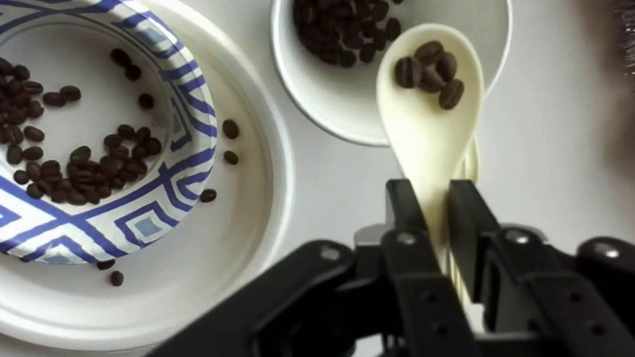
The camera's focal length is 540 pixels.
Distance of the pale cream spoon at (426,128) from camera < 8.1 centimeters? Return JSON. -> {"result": false}
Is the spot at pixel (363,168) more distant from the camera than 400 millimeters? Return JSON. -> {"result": false}
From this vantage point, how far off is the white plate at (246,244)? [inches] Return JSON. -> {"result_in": 13.1}
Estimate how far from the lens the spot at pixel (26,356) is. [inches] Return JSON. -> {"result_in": 14.3}
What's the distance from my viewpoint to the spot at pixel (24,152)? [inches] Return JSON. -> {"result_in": 12.1}
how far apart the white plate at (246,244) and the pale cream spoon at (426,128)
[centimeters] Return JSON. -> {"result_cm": 18.5}
